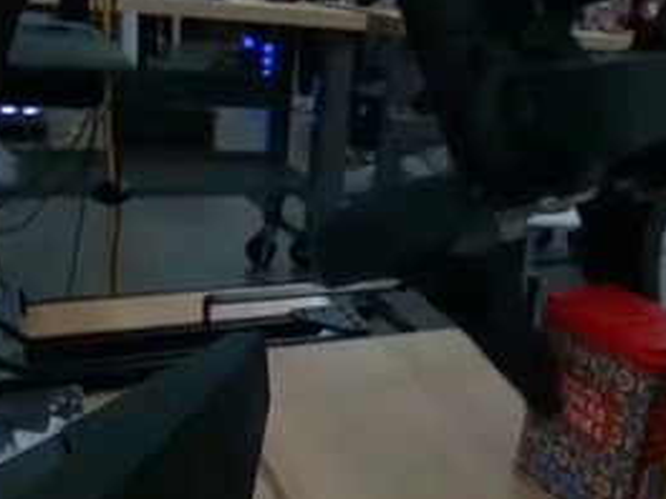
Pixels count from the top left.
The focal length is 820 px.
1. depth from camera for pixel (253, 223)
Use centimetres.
348cm
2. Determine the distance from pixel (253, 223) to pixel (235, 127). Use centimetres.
43cm
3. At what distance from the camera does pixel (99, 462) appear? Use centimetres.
7cm
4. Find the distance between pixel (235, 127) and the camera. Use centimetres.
327cm
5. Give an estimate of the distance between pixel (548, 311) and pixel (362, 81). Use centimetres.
245cm
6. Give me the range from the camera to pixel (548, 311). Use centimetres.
33cm
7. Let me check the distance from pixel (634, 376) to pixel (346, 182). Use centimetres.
246cm
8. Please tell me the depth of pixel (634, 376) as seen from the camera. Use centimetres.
29cm
